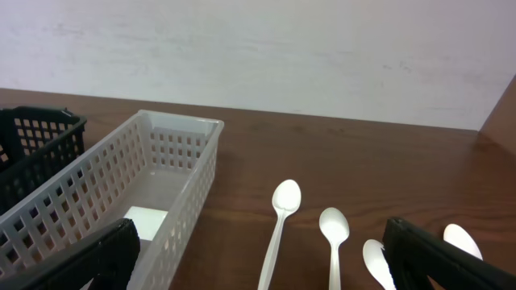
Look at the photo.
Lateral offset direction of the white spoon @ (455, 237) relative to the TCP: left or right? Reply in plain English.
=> To grasp the white spoon @ (455, 237), the jaws have to slide right.
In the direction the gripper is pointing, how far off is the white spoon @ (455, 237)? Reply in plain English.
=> In the pointing direction, the distance still to close between the jaws and the white spoon @ (455, 237) is 17.4 centimetres.
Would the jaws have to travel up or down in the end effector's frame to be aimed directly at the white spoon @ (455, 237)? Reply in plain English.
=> To aim directly at the white spoon @ (455, 237), the end effector must shift, in its own frame, down.
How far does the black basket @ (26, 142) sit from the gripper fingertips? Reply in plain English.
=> The distance separating the black basket from the fingertips is 41.8 centimetres.
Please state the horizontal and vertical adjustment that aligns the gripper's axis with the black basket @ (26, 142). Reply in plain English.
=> To center the black basket @ (26, 142) on the tool axis, the gripper moves 32.2 centimetres to the left and 7.7 centimetres down.
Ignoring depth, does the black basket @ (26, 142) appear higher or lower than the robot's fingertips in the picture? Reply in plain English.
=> In the picture, the black basket @ (26, 142) appears higher than the robot's fingertips.
